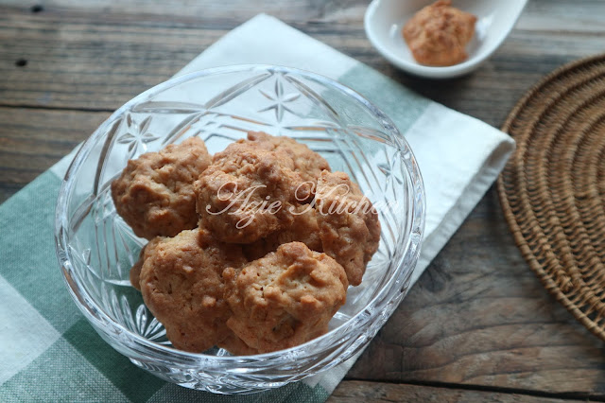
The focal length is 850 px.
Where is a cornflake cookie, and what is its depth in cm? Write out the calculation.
Location: (285, 297)
Endpoints: (227, 323), (343, 271)
Size in pixels = sqrt((343 - 227)^2 + (323 - 271)^2) = 127 px
True size ≈ 4.8 cm
Distance from the camera = focal length * true size / size in pixels = 850 * 4.8 / 127 = 32.1 cm
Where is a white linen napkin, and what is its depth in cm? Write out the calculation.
Location: (418, 120)
Endpoints: (240, 26), (475, 203)
Size in pixels = sqrt((475 - 240)^2 + (203 - 26)^2) = 294 px
True size ≈ 15.0 cm
Distance from the camera = focal length * true size / size in pixels = 850 * 15.0 / 294 = 43.4 cm
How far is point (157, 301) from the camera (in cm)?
33.2
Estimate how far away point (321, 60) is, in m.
0.468
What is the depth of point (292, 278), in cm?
32.4
